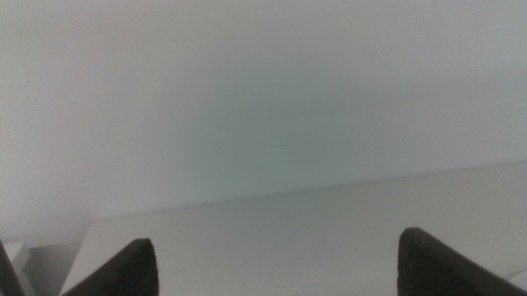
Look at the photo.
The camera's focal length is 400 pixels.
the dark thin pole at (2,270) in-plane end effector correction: left 281 mm; down 192 mm
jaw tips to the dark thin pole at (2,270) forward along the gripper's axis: 251 mm
